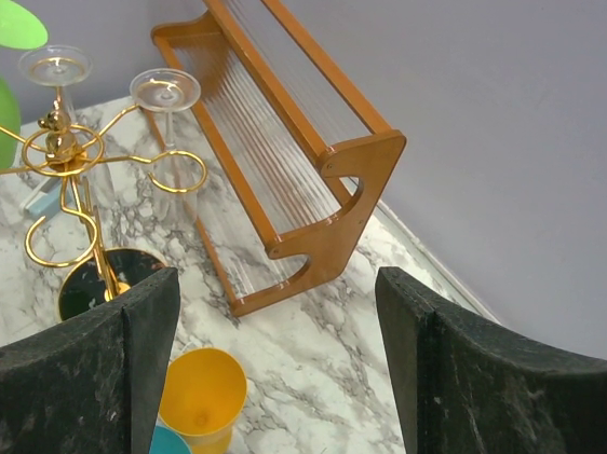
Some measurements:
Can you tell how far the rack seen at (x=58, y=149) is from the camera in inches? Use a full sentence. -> From where the picture was taken, the rack seen at (x=58, y=149) is about 14.2in away.
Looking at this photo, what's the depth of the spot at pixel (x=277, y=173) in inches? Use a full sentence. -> The spot at pixel (x=277, y=173) appears at a camera distance of 31.7in.
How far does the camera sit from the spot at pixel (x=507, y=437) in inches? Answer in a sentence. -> The distance between the camera and the spot at pixel (x=507, y=437) comes out to 2.5in.
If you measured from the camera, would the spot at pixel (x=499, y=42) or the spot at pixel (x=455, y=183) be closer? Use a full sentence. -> The nearer to the camera, of the spot at pixel (x=499, y=42) and the spot at pixel (x=455, y=183), is the spot at pixel (x=499, y=42).
